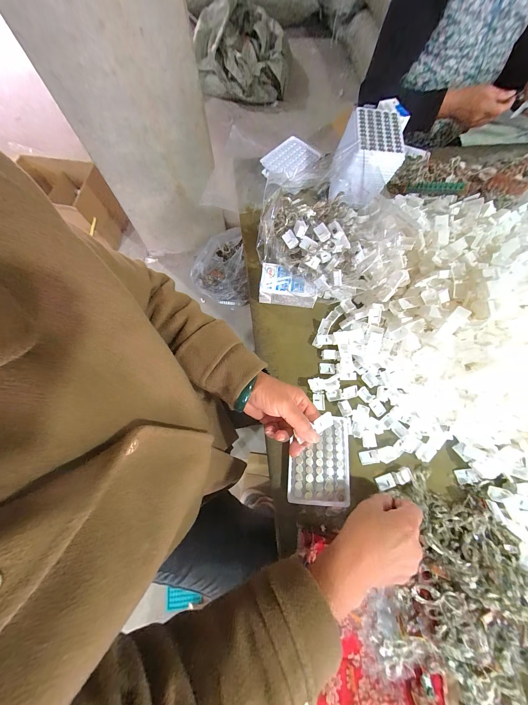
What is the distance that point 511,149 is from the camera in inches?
23.25

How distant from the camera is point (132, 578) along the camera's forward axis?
6.42 inches

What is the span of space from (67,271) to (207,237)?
3.792ft

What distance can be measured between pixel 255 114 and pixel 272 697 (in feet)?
7.269

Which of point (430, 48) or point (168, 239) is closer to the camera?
point (430, 48)

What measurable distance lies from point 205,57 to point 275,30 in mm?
389

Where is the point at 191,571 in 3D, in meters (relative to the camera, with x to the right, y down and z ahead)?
(-0.116, 0.352, 0.371)

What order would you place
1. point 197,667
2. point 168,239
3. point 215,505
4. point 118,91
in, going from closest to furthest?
point 197,667 < point 215,505 < point 118,91 < point 168,239

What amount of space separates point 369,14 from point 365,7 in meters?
0.103

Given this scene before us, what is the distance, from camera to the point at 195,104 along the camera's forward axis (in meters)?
0.714

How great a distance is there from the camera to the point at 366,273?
43.9 centimetres

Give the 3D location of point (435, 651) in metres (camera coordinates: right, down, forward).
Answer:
(0.205, 0.356, 0.276)

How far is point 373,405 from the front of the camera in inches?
15.73

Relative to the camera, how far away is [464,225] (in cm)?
39.8

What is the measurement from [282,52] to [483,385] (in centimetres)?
188.8

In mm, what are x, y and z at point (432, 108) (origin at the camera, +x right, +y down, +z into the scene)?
(431, -623, 591)

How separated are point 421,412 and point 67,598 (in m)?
0.447

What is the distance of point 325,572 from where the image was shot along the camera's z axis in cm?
24.1

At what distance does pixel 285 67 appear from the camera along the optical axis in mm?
1287

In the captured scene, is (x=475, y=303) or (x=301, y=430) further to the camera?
(x=475, y=303)

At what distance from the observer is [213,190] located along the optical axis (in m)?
0.577

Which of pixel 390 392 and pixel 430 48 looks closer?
pixel 390 392

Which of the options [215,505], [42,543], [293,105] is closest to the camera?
[42,543]
